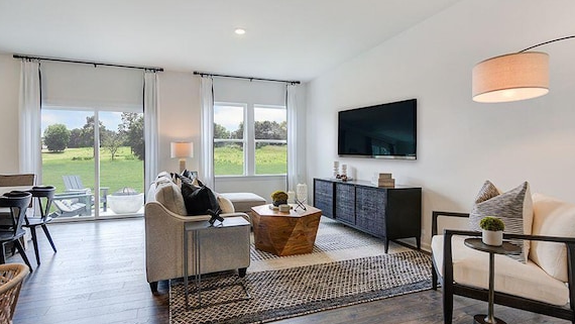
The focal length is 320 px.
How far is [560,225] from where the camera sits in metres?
2.02

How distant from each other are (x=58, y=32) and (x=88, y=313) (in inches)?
145

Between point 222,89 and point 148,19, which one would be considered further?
point 222,89

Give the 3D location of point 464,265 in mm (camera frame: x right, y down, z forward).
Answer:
(1203, 705, 2117)

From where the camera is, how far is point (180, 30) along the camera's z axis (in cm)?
414

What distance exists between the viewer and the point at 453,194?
11.4ft

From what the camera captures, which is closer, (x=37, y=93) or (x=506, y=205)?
(x=506, y=205)

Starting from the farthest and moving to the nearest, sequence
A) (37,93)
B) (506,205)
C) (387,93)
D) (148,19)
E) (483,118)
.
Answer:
1. (37,93)
2. (387,93)
3. (148,19)
4. (483,118)
5. (506,205)

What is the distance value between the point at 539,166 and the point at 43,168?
22.6 feet

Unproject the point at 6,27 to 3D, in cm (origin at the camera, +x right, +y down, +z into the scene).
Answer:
(-351, -168, 409)

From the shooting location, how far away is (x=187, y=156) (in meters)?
5.77

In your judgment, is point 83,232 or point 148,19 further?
point 83,232

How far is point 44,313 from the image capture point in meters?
2.40

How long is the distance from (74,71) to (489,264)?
6471 mm

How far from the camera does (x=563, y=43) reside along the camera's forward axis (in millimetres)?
2535

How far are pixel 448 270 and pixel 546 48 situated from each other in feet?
6.85

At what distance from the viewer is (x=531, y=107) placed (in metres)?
2.74

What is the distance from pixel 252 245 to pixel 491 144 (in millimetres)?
2917

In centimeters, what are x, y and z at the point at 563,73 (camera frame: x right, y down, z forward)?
(225, -72, 253)

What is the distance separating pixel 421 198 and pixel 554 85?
179 centimetres

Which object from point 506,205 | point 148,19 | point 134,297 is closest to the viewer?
point 506,205

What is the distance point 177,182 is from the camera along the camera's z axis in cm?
498

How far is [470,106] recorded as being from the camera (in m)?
3.26
